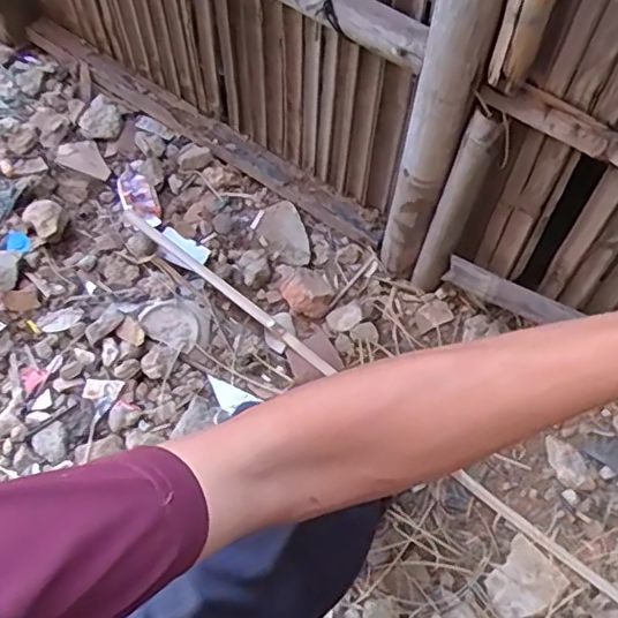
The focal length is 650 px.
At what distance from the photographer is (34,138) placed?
1403mm

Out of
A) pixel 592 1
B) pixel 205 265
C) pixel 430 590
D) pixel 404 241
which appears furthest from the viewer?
pixel 205 265

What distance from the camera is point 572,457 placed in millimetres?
1050

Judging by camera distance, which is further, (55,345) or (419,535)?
(55,345)

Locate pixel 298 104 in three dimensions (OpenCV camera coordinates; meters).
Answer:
(-0.020, -0.369, 1.174)

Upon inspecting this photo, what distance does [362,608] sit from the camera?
0.939 m

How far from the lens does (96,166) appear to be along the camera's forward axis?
138.4 cm

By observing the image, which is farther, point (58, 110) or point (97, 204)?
point (58, 110)

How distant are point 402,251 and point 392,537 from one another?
47.6cm

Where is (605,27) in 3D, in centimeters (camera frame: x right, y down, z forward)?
(33.2, -31.5, 72.9)

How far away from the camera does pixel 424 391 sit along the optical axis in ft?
1.116

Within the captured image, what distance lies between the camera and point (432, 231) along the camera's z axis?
107.5 centimetres

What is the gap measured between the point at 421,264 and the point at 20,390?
2.396 feet

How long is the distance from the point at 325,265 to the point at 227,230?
208 millimetres

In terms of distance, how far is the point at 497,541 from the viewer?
992 mm

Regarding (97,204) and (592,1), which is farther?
(97,204)

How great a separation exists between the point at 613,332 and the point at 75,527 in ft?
0.888

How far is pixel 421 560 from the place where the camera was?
3.185 ft

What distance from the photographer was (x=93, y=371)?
1130 millimetres

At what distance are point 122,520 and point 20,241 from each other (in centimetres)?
111.1

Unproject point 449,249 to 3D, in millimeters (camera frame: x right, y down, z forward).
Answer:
(237, -100, 1100)

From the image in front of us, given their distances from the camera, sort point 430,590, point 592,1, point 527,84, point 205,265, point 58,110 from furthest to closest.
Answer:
point 58,110, point 205,265, point 430,590, point 527,84, point 592,1

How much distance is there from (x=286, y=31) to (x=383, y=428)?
0.885 meters
